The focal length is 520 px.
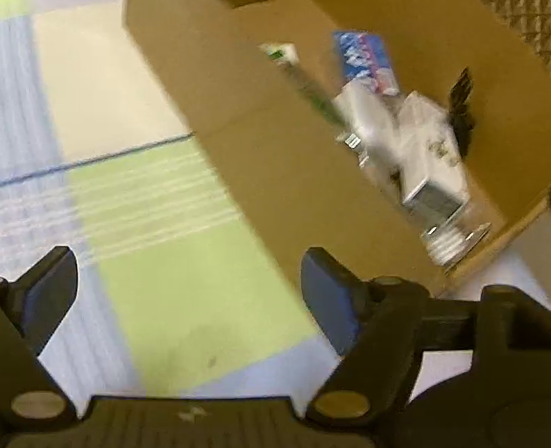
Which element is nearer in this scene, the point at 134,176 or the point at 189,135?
the point at 134,176

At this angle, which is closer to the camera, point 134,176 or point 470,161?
point 134,176

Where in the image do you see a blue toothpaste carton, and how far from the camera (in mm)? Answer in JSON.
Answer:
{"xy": [365, 64], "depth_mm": 433}

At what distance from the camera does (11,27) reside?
390 mm

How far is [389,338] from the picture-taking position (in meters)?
0.085

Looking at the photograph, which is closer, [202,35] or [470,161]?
[202,35]

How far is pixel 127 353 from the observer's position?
29.4cm

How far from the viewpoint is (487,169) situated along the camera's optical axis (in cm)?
42.9

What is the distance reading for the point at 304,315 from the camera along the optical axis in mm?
340

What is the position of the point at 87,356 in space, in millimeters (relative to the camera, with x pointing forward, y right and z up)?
(286, -107, -81)

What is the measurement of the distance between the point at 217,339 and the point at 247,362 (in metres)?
0.024

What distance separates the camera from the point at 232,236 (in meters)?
0.356

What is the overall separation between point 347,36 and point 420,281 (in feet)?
0.941

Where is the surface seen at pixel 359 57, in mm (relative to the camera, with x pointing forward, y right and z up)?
(435, 77, 143)

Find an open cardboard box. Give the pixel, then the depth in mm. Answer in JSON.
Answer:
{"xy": [195, 64], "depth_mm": 335}

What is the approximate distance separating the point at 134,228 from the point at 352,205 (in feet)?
0.508

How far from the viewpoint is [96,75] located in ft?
1.282

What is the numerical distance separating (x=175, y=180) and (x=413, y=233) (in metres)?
0.195

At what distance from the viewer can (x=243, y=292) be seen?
1.106 ft
